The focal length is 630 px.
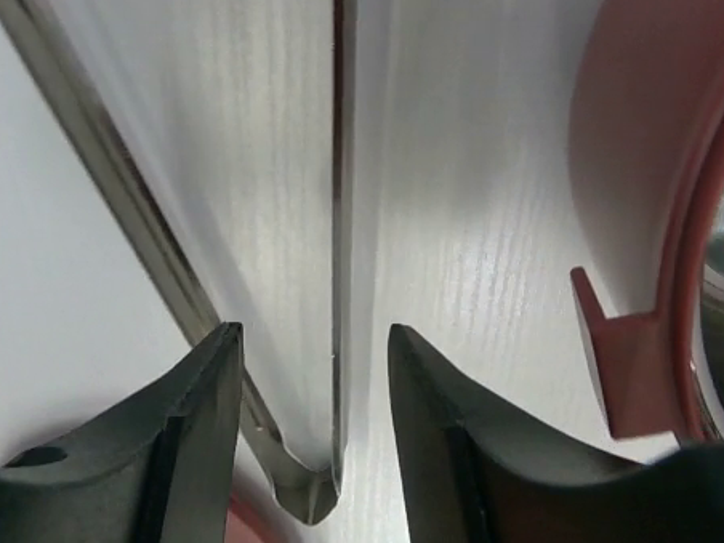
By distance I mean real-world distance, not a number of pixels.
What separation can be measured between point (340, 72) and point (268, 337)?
8.9cm

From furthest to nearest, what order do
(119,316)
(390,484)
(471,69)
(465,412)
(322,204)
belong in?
(390,484), (119,316), (322,204), (471,69), (465,412)

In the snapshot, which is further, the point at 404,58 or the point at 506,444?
the point at 404,58

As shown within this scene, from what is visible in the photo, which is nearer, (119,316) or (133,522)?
(133,522)

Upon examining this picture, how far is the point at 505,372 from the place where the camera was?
20.4 centimetres

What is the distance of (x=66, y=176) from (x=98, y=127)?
21mm

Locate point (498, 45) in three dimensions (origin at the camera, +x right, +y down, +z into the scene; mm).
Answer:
(35, -57, 160)

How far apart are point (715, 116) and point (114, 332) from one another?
0.624 feet

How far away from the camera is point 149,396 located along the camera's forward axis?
0.098 meters

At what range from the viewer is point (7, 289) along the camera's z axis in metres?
0.209

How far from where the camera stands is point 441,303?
0.195 meters

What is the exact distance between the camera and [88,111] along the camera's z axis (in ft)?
0.583

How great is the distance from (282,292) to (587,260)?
91mm

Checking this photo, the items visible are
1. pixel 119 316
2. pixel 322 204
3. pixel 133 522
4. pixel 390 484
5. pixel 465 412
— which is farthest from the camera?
pixel 390 484

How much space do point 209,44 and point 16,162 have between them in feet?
0.245

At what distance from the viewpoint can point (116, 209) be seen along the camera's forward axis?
7.52 inches

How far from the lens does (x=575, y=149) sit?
0.540ft

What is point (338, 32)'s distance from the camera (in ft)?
0.532

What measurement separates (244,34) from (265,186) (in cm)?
4.3

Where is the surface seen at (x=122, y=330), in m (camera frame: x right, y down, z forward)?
(-0.083, 0.020, 0.212)

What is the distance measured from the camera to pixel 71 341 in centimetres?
21.6

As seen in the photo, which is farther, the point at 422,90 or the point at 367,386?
the point at 367,386

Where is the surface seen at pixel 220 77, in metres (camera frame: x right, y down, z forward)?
(-0.039, -0.054, 0.170)
